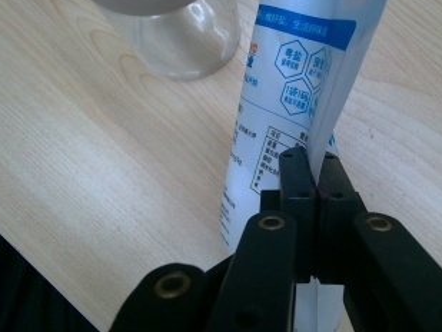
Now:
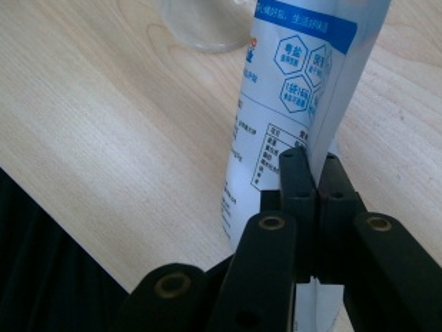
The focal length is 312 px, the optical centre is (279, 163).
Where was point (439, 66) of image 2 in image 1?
[405, 86]
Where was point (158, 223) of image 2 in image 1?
[128, 252]
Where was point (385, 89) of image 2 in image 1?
[354, 109]
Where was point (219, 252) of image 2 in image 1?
hidden
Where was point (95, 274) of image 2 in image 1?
[62, 309]
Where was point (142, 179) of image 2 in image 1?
[113, 207]
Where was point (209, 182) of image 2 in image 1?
[181, 207]
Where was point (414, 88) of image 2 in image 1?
[381, 107]
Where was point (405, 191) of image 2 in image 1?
[379, 208]
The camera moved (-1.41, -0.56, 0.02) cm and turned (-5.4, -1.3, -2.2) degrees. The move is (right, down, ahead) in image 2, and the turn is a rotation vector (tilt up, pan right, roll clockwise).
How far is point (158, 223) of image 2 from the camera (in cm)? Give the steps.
Match in image 1: (128, 252)
Lens distortion: small
Corrected for the turn = (128, 252) rotated by (5.4, 1.3, 2.2) degrees = (137, 215)
Parallax in x = 137 - 158 = -21 px
Pixels from centre = 137 - 279 = -142 px
Depth = (focal length * move right - pixels from centre * move ahead) / parallax = (312 * (-1.41) - (-142) * 0.02) / (-21) = (-439.92 - (-2.84)) / (-21) = -437.08 / (-21) = 20.8 cm
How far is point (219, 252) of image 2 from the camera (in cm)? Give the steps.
Match in image 1: hidden, so can't triangulate
Estimated depth ≈ 20.8 cm
